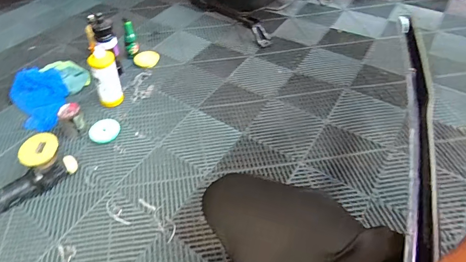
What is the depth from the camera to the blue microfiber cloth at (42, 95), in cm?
121.8
